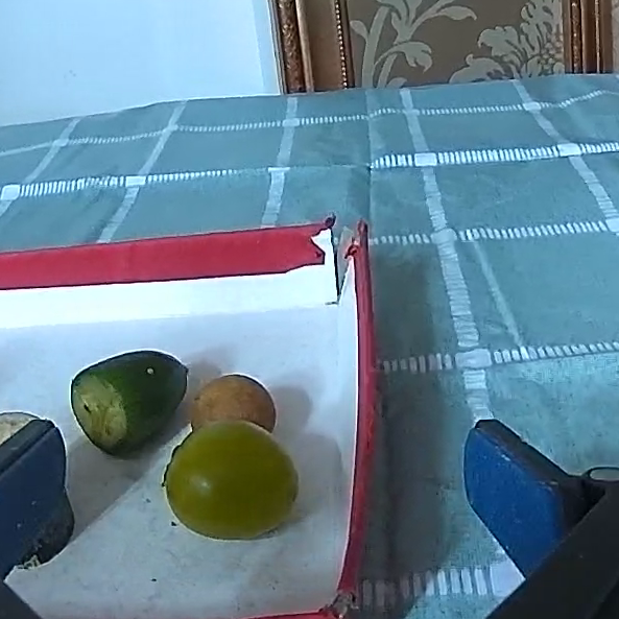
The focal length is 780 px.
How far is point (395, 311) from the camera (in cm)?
31.6
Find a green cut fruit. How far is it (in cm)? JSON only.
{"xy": [125, 401], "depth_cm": 24.2}
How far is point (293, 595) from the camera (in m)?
0.191
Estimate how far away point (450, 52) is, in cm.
86.1
